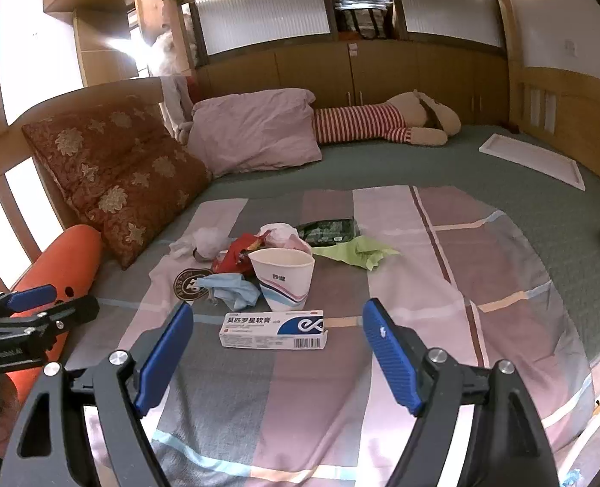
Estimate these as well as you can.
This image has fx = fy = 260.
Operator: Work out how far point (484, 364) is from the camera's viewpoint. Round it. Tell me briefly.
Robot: Point (484, 364) sits 24 centimetres from the camera.
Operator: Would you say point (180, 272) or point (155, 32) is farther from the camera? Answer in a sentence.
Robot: In this photo, of point (180, 272) and point (155, 32), the more distant one is point (155, 32).
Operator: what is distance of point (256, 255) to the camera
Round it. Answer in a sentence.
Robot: From the look of it, point (256, 255) is 35 centimetres from the camera.
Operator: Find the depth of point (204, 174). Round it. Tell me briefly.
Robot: Point (204, 174) has a depth from the camera of 78 centimetres.
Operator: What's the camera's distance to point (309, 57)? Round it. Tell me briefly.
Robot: Looking through the camera, point (309, 57) is about 111 centimetres away.
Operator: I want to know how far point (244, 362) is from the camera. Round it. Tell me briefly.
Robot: Point (244, 362) lies at roughly 30 centimetres from the camera.
